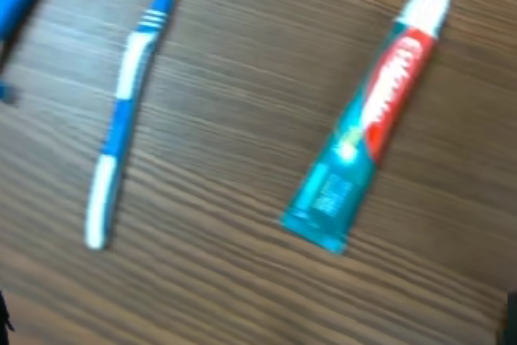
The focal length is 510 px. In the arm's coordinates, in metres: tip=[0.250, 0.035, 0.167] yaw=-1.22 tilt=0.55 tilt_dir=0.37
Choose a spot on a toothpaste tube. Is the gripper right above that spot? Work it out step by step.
Toothpaste tube: at (364, 120)
Where the gripper would land: (256, 230)
Error right in the image ≈ 0.055 m
Error up in the image ≈ 0.057 m
Image right, in the arm's axes = (cos(yaw), sin(yaw)) = (cos(-1.22), sin(-1.22)) = (0.344, -0.939)
Image up, in the arm's axes = (-sin(yaw), cos(yaw)) = (0.939, 0.344)
Move = error right × image right + error up × image up = 0.055 × (0.344, -0.939) + 0.057 × (0.939, 0.344) = (0.072, -0.032) m
New position = tip + move = (0.250, 0.035) + (0.072, -0.032) = (0.322, 0.003) m
Length of the move = √(0.072² + (-0.032)²) = 0.079 m
Lined up (within 0.02 m)? 0.079 ≥ 0.02, so no
